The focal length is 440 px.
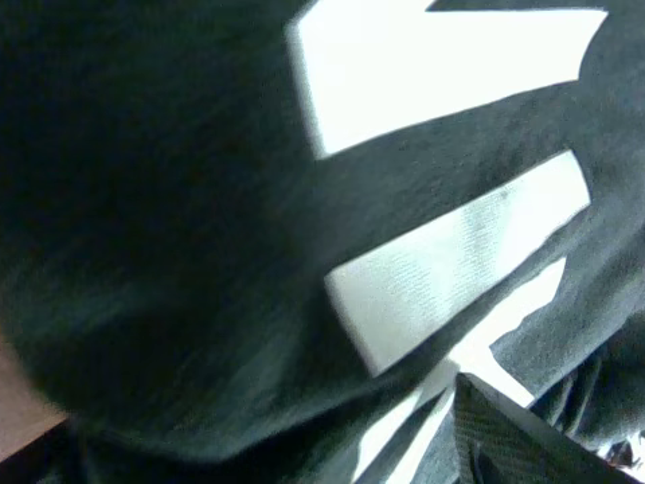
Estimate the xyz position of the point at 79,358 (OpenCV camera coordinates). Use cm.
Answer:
(-4.4, 2.1, 7.7)

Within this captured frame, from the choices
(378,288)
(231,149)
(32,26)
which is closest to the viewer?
(32,26)

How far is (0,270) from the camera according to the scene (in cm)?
6.8

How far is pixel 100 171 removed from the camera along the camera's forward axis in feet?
0.222

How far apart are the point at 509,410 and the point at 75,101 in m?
0.085

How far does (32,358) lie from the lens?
0.076 m

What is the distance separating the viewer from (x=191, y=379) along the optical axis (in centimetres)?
8.5

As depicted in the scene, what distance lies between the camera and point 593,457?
6.2cm

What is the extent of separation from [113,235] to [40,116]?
21 mm

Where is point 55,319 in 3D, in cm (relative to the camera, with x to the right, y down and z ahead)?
(-4.6, 1.3, 7.3)

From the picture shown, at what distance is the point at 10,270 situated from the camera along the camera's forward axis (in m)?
0.068

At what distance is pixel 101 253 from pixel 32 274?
0.011 metres

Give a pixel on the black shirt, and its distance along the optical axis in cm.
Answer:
(141, 202), 7.2 cm

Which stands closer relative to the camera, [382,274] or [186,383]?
[186,383]

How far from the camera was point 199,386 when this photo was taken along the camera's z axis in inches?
3.35

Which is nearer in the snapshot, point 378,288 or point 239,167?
point 239,167

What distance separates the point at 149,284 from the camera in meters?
0.077
